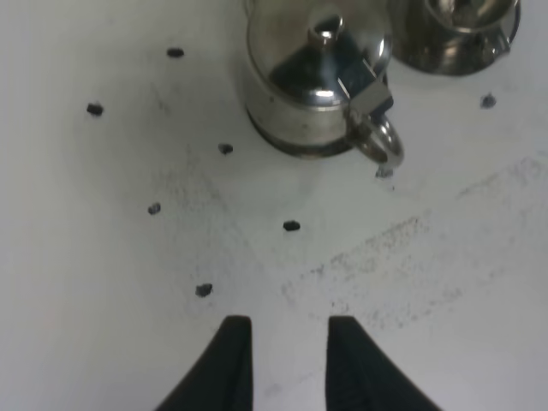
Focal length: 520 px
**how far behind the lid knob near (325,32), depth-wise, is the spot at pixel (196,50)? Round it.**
About 11 cm further away.

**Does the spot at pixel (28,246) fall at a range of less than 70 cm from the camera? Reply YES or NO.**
YES

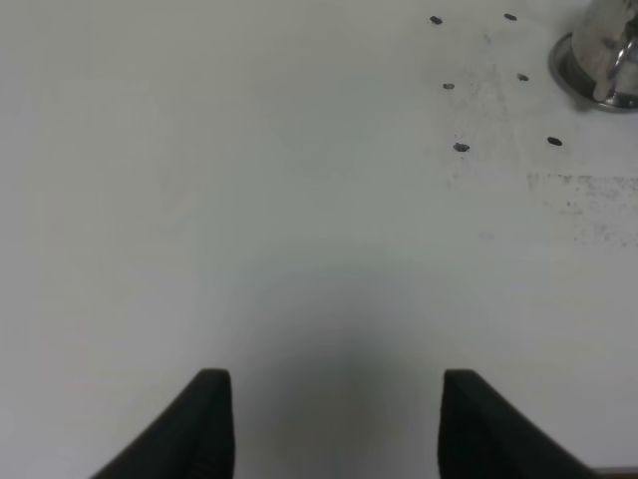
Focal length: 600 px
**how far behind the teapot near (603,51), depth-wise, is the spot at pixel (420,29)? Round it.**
About 9 cm further away.

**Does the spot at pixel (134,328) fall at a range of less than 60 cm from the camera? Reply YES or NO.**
YES

